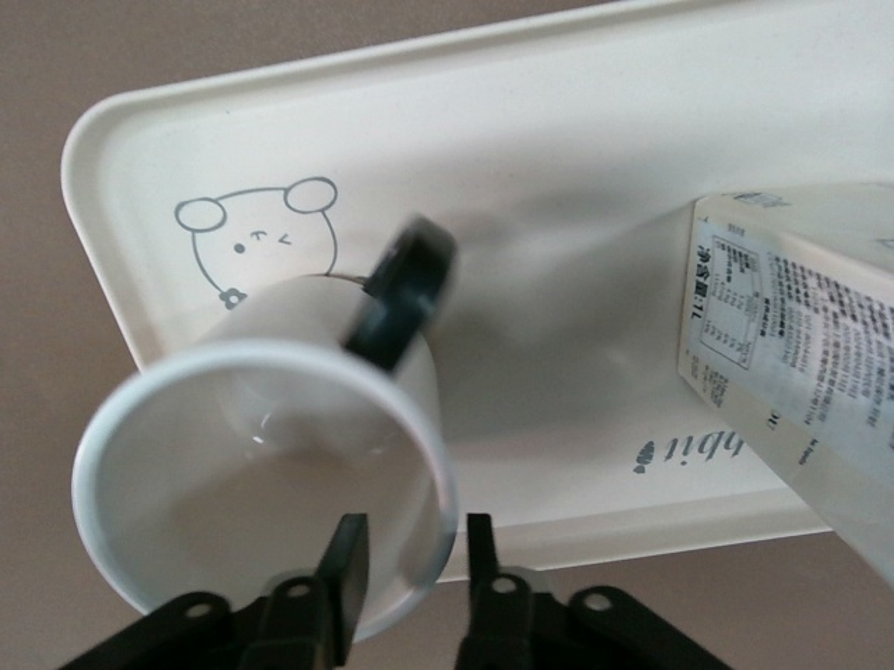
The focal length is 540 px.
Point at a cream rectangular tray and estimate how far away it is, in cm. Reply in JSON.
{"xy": [560, 138], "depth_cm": 18.6}
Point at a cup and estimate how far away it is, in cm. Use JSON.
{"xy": [221, 464], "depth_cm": 19.0}
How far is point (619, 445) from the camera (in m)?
0.24
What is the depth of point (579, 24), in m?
0.17
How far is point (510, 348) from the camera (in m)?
0.22
